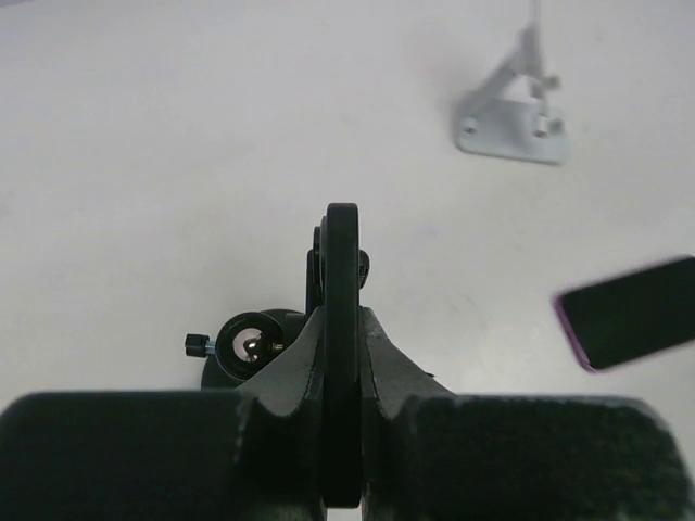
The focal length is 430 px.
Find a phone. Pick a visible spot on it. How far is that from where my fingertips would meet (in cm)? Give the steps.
Where the fingertips would meet: pixel (345, 316), depth ~ 14.9 cm
Phone: pixel (628, 317), depth ~ 34.8 cm
Forward = object depth - fingertip depth = 34.8 - 14.9 = 19.9 cm
Right of the fingertips ~ 23.1 cm
Down from the fingertips ~ 2.4 cm
Straight-line distance = sqrt(forward**2 + right**2 + down**2) = sqrt(19.9**2 + 23.1**2 + 2.4**2) = 30.6 cm
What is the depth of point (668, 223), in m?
0.385
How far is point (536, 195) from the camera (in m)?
0.386
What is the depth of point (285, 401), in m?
0.072
